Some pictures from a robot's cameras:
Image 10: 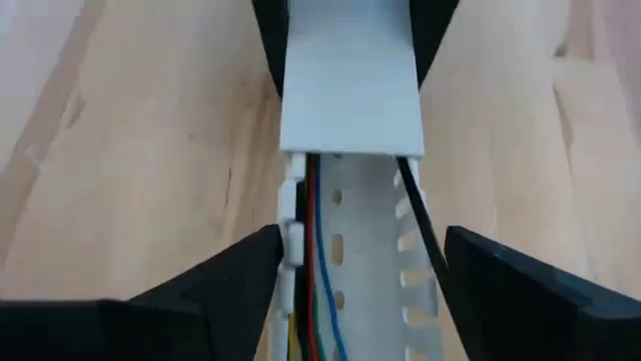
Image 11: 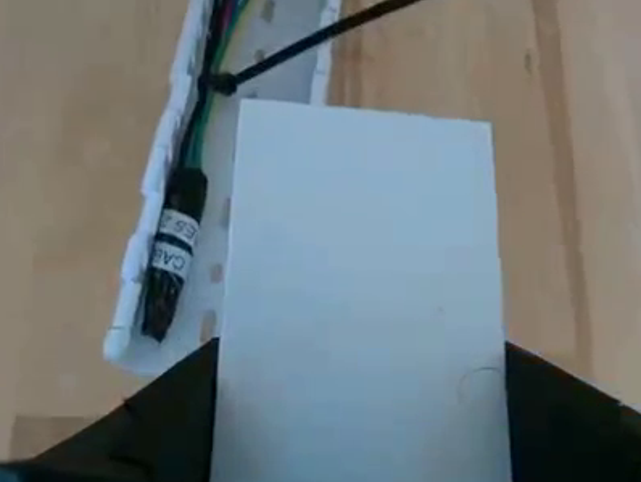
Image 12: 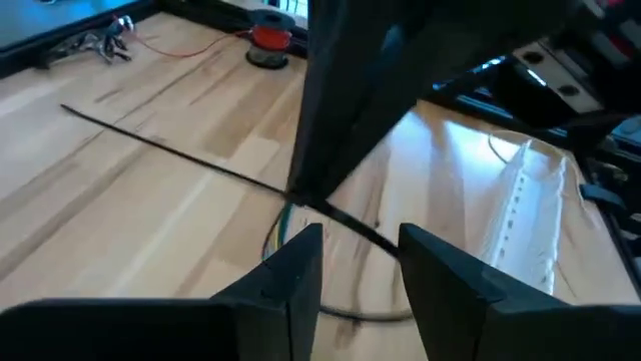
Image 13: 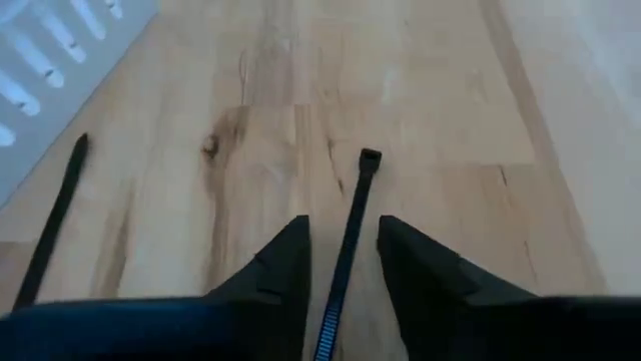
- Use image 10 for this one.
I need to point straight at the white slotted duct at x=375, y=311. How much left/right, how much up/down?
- The move is 0.4 inches to the right and 1.5 inches down.
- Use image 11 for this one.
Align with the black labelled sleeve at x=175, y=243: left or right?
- Should be left.
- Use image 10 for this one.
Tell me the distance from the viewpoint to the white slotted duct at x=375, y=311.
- 5.1 inches.
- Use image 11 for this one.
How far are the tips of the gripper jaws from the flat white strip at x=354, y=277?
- Around 1.1 inches, I'd say.
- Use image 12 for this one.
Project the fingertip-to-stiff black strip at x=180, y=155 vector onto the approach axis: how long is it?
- Approximately 9.1 inches.
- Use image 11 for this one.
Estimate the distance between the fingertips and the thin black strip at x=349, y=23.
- The gap is 7.5 inches.
